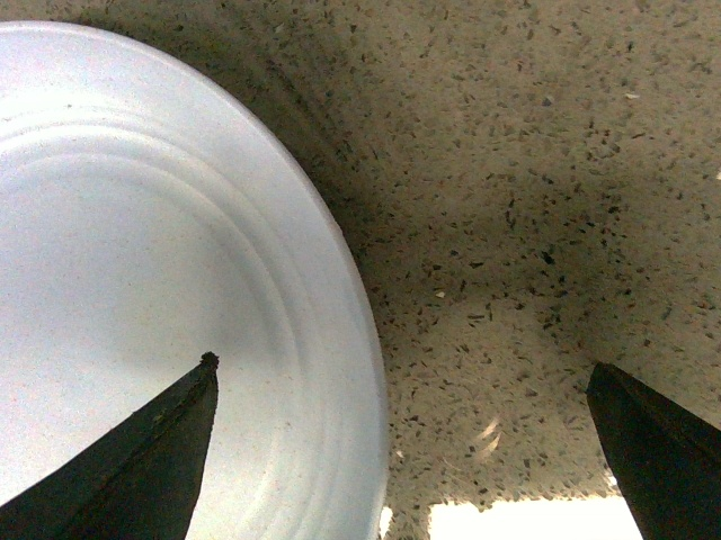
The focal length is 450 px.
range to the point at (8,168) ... 141 millimeters
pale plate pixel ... (148,259)
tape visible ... no
